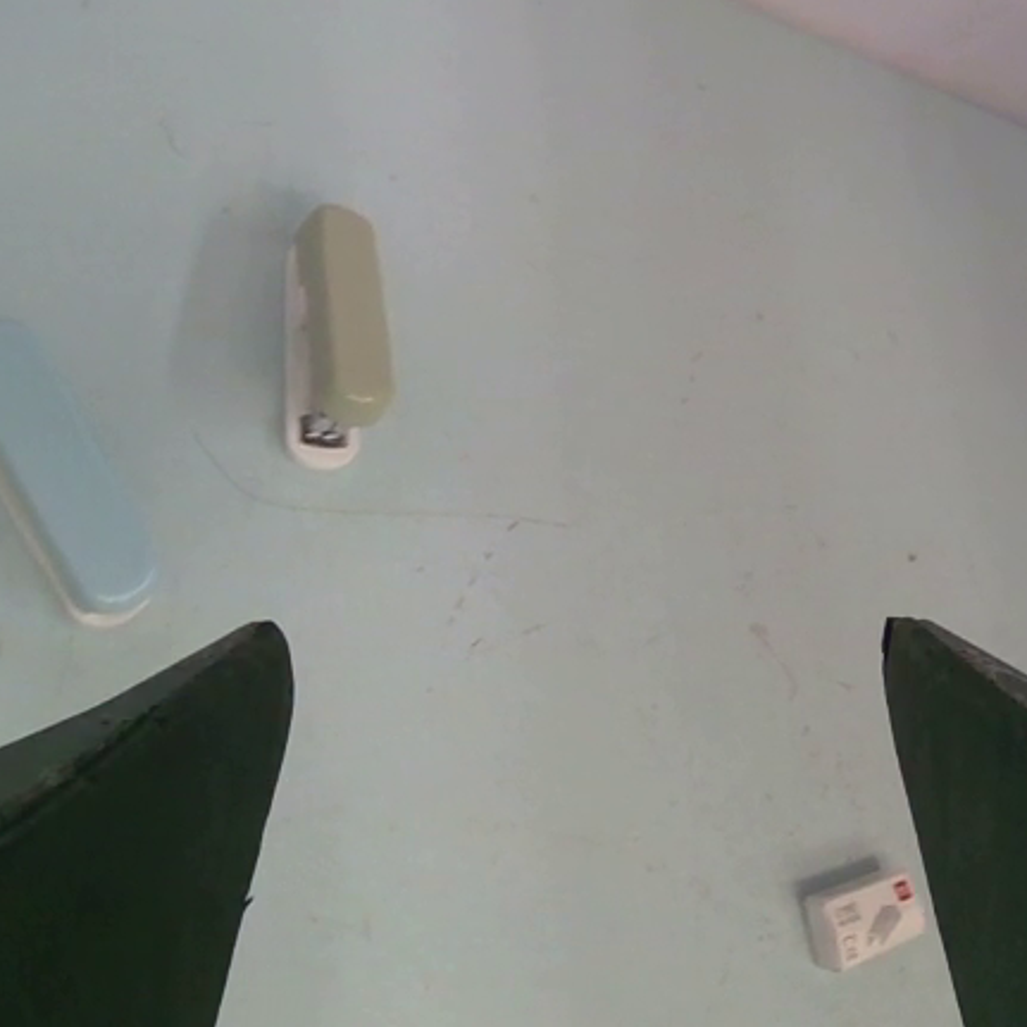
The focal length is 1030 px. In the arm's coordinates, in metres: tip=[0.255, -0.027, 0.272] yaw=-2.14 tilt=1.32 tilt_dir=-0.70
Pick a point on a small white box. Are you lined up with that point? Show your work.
Small white box: pixel (868, 916)
Spot straight below the gripper: (265, 829)
Gap right in the image ≈ 0.264 m
Gap up in the image ≈ -0.027 m
Image right, in the arm's axes = (cos(yaw), sin(yaw)) = (cos(-2.14), sin(-2.14)) = (-0.539, -0.842)
Image up, in the arm's axes = (-sin(yaw), cos(yaw)) = (0.842, -0.539)
Move = gap right * image right + gap up * image up = 0.264 * (-0.539, -0.842) + (-0.027) * (0.842, -0.539) = (-0.165, -0.208) m
Goal = tip + move = (0.255, -0.027) + (-0.165, -0.208) = (0.090, -0.235) m
Length of the move = sqrt((-0.165)^2 + (-0.208)^2) = 0.265 m
Lined up (within 0.02 m)? 0.265 >= 0.02, so no
